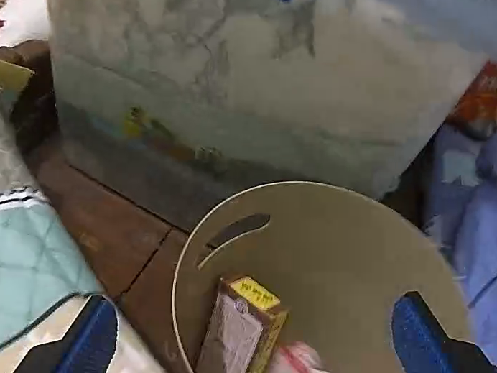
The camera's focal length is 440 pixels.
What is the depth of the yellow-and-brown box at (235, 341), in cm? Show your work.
Real span ≈ 6.0 cm
Edges: (206, 331), (273, 355)
Span in pixels = √((273 − 206)² + (355 − 331)²) = 71 px
Depth = focal length × real span / span in pixels = 440 × 6.0 / 71 = 37.2 cm
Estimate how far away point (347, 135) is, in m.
0.351
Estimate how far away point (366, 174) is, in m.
0.383
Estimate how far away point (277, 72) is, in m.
0.331
